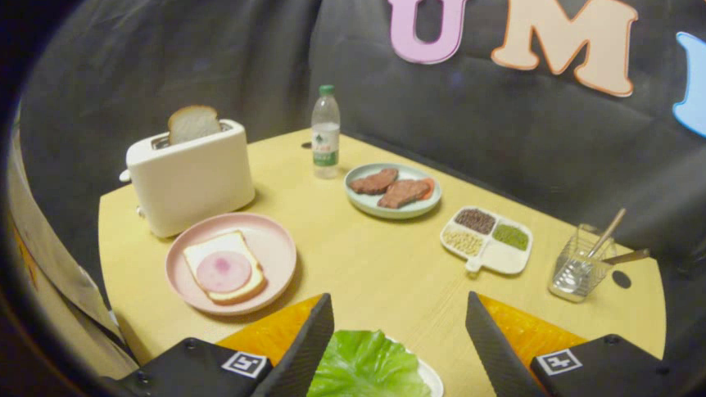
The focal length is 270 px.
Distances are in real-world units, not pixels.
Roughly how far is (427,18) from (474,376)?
89.1cm

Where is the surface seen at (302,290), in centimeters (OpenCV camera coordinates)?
(-7.7, 14.9, 35.8)

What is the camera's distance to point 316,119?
1.785 feet

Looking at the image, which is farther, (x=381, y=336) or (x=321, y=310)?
(x=381, y=336)

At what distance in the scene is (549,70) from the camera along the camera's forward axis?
41.0 centimetres

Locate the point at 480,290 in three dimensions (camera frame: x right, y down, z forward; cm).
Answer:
(18.1, 15.9, 34.2)

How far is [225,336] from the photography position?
28.0cm

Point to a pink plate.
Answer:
[274, 241]

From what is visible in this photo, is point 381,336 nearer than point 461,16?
Yes

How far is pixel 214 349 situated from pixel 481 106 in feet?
2.344

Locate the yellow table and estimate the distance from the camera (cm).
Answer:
[368,272], 38.7 cm

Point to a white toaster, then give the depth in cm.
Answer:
[190, 181], 39.1 cm

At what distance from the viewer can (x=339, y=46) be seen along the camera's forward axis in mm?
830

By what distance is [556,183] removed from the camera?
20.31 inches

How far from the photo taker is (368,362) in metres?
0.243

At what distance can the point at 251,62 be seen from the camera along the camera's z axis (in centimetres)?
82.3

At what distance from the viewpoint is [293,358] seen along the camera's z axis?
82 millimetres

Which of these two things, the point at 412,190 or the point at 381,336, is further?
the point at 412,190

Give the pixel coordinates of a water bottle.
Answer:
(325, 132)

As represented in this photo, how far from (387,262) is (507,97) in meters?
0.514

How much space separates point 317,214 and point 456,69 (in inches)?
21.18
